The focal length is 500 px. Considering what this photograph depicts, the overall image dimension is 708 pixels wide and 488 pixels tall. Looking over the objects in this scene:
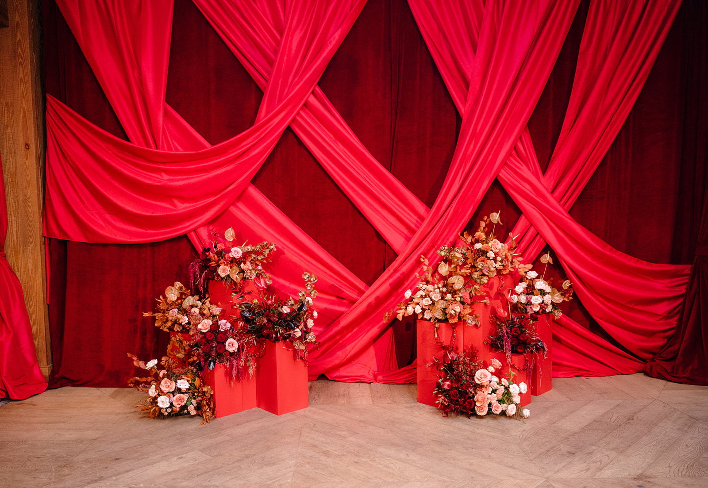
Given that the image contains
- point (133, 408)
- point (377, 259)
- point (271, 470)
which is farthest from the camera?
point (377, 259)

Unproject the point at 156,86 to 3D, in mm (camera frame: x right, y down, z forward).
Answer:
(-1431, -1138, 3646)

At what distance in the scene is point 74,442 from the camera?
108 inches

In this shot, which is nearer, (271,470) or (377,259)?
(271,470)

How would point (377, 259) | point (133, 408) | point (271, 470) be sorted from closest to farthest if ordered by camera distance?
point (271, 470) → point (133, 408) → point (377, 259)

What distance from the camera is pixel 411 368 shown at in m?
3.74

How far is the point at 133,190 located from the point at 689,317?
13.8ft

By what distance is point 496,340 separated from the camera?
10.3 feet

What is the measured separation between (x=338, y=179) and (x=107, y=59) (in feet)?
6.13

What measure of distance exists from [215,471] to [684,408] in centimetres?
285

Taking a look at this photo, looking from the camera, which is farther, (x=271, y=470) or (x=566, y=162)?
(x=566, y=162)

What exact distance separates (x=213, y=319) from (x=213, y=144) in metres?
1.40

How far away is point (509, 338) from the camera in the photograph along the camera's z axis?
3.13 metres

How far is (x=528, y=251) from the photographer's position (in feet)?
12.5

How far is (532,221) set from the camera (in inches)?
148

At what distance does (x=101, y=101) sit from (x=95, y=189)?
0.66m

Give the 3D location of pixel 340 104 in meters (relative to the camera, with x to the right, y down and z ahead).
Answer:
(-0.10, -1.05, 3.79)

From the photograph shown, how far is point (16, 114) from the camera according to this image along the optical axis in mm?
3576

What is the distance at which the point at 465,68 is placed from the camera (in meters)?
3.71

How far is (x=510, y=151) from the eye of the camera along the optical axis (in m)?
3.71

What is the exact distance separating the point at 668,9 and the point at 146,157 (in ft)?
13.1

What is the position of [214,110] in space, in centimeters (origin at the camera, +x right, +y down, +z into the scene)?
(-104, -99, 375)
